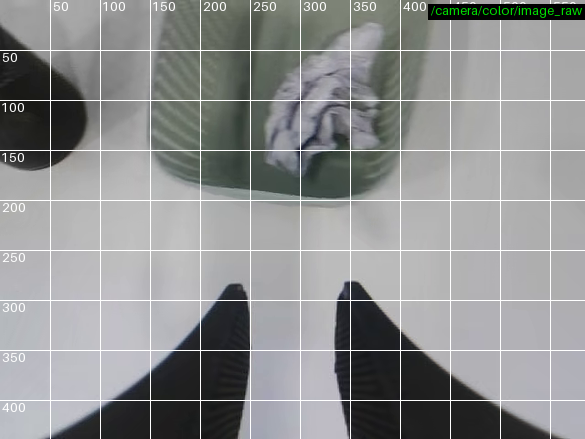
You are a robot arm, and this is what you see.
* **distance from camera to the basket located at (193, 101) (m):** 0.306
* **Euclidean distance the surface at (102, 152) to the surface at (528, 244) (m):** 0.324
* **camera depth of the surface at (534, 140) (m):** 0.328
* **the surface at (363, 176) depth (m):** 0.320
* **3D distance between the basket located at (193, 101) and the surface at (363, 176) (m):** 0.129
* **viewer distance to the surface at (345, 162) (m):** 0.332
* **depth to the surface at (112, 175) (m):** 0.351
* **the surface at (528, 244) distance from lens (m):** 0.317
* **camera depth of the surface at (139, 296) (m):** 0.333
